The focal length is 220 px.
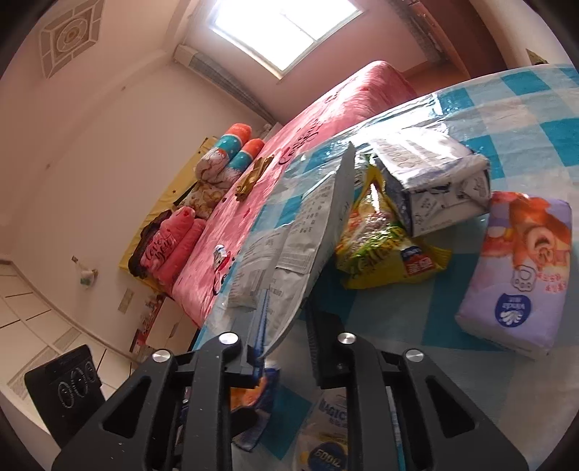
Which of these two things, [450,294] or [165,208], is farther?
[165,208]

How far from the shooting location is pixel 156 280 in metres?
1.83

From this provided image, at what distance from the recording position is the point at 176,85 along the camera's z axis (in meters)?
2.27

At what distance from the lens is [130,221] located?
1.89m

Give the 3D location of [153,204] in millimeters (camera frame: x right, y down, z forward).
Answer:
(-1501, -382, 2061)

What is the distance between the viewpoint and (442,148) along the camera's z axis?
0.362 feet

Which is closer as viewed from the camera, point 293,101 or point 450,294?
point 450,294

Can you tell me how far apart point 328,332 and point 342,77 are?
277.6cm

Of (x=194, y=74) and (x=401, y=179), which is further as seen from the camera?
(x=194, y=74)

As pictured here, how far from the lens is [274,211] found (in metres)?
0.36

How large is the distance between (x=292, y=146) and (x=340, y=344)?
108.5 centimetres

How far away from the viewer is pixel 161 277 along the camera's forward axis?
5.168ft

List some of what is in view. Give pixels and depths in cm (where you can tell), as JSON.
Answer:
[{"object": "white-blue bag", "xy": [434, 181], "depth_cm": 9.6}, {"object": "silver-white printed packet", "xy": [308, 225]}, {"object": "green-yellow noodle bag", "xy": [384, 246], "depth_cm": 12.3}, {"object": "purple tissue pack", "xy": [518, 275]}]

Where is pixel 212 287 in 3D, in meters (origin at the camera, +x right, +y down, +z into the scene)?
(-0.282, 0.169, 0.745)

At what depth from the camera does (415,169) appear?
0.11 m

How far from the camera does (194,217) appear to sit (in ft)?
6.29

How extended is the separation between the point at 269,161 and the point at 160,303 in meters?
1.55

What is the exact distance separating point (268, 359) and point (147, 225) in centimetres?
214.8
